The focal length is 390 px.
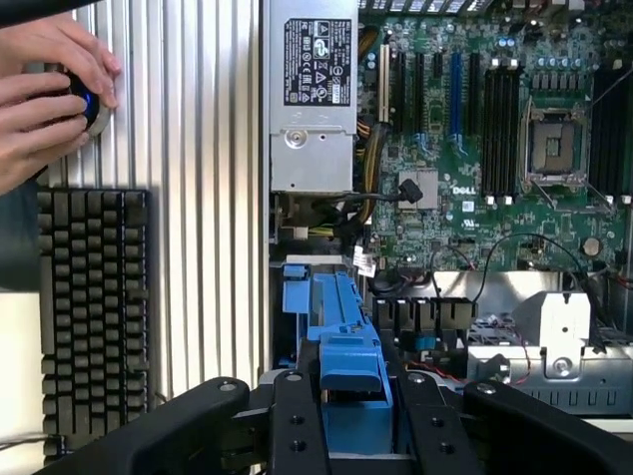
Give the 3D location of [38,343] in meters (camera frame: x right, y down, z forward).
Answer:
(-0.344, 0.132, 0.480)

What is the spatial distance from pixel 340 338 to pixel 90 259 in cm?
41.3

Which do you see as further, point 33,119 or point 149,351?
point 149,351

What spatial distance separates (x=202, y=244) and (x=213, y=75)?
20.3 cm

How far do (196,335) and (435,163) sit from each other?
356 mm

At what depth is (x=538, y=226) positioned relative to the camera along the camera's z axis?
458mm

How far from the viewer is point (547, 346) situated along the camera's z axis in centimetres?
38.3

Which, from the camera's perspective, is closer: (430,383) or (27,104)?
(430,383)

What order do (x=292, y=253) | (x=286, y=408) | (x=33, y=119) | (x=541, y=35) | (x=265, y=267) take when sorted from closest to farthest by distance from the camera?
(x=286, y=408)
(x=265, y=267)
(x=292, y=253)
(x=33, y=119)
(x=541, y=35)

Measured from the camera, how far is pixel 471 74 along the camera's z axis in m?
0.439

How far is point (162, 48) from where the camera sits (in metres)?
0.464

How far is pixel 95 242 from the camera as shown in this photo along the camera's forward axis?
1.453 ft

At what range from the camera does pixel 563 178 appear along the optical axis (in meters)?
0.450

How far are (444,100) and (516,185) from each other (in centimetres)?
12.9

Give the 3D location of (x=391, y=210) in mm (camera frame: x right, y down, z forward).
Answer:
(87, -32, 456)

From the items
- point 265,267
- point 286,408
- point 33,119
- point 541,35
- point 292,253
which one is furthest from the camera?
point 541,35

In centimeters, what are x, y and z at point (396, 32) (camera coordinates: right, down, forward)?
(9.0, -23.1, 44.1)

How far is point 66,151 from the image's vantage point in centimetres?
43.5

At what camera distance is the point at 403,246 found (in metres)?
0.459

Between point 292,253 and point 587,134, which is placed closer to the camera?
point 292,253

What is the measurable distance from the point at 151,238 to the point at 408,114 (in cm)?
33.6

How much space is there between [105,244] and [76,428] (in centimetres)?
22.3

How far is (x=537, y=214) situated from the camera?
45.8 cm
